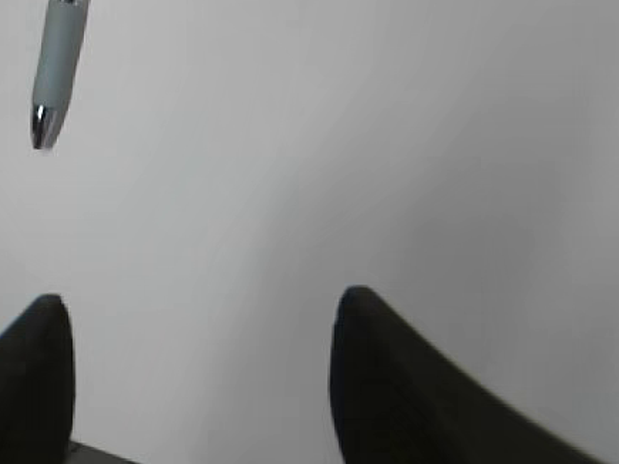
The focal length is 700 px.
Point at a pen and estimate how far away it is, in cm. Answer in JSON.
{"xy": [57, 46], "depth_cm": 24.6}
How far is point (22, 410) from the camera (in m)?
0.092
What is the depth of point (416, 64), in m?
0.249
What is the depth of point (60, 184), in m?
0.260
